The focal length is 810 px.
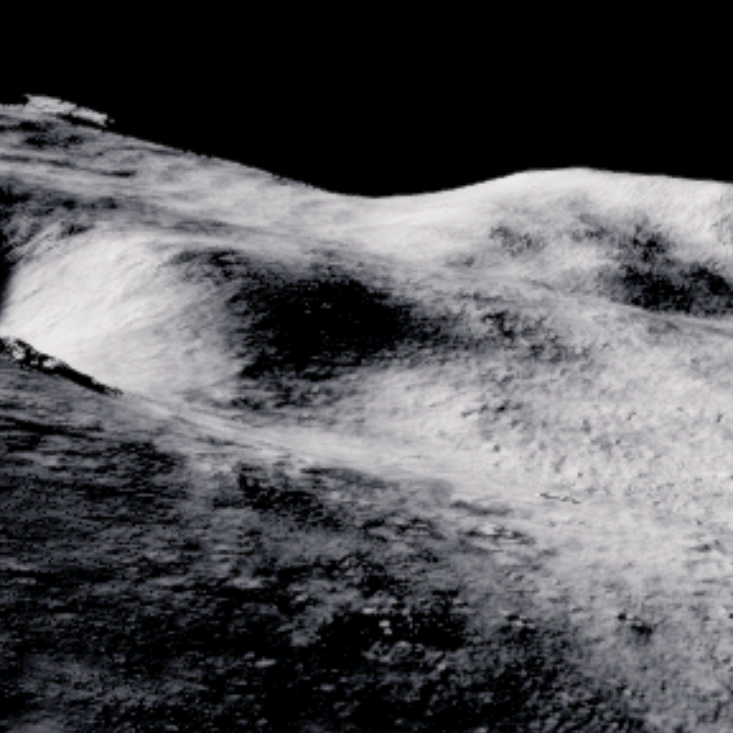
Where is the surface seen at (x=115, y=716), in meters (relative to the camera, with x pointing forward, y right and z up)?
(11.50, -3.58, -4.89)

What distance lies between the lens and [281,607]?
17.0 m

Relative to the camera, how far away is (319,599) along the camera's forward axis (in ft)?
59.7

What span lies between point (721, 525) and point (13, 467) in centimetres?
3944

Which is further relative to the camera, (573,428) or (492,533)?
(573,428)

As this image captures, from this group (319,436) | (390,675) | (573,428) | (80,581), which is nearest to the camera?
(80,581)

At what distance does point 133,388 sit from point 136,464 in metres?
32.7

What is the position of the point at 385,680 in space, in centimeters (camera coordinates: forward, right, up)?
(1613, 23, -592)

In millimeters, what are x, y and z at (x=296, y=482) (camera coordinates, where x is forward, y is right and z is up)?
(26655, -2428, -3724)

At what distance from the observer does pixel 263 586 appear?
691 inches

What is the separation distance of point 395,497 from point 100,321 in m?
54.3

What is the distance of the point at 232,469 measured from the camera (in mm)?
24949

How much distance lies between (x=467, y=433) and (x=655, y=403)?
24.5m

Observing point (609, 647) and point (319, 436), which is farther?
point (319, 436)

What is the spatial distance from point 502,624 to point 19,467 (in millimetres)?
12112

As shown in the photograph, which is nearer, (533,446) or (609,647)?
(609,647)

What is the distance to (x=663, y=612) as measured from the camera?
84.7 ft

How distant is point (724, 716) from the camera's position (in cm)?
2068

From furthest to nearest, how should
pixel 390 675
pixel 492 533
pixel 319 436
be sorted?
pixel 319 436
pixel 492 533
pixel 390 675

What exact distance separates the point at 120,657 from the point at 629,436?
6033 cm

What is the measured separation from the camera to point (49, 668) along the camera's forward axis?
11.7 meters

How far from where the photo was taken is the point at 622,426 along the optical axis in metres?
71.0

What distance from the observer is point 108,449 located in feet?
69.8
